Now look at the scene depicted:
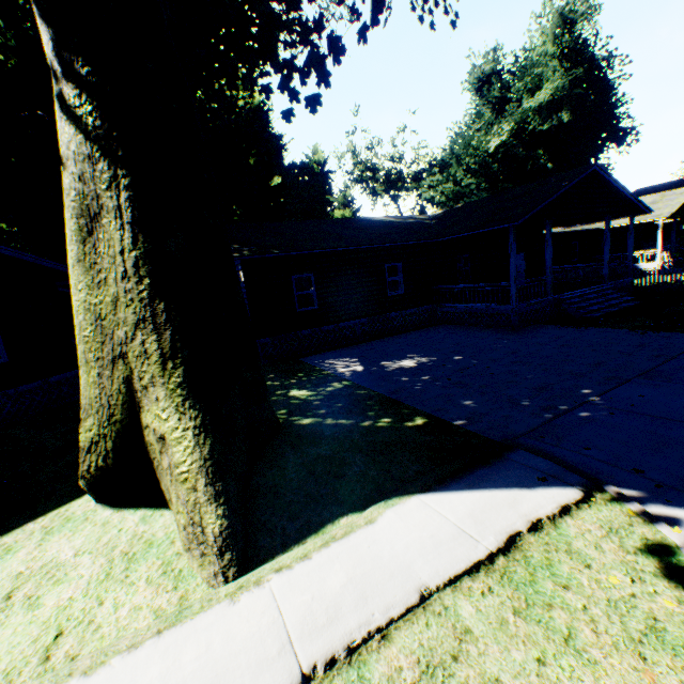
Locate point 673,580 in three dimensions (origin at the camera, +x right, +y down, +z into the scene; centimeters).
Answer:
(309, 222, 319)

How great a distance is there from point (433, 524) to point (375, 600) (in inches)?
48.3

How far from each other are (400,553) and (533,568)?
4.47ft

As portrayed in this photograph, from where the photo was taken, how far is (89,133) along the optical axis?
4887mm

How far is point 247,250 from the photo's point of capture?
13.2m

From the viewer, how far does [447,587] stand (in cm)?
342

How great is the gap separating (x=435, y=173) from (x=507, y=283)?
42974 mm

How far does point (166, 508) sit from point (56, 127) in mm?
20271

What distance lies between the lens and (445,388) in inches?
358

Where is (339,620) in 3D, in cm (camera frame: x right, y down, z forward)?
(-3, 263, 323)

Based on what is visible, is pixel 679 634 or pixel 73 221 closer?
pixel 679 634

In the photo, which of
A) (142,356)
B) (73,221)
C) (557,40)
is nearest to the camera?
(142,356)

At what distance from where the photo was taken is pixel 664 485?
4.47 m

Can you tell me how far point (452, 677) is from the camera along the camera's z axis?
2672 millimetres

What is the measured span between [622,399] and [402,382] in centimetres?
501

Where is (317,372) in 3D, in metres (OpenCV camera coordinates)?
(-0.86, 1.09, 12.29)

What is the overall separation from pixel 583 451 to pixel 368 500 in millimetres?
3513

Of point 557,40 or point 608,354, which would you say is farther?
point 557,40

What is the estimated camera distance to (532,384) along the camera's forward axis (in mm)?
8594

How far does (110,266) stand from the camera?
521 cm

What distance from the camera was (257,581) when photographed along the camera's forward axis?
377cm

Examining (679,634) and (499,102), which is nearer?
(679,634)

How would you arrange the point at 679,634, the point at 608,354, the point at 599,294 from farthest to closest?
the point at 599,294 > the point at 608,354 > the point at 679,634
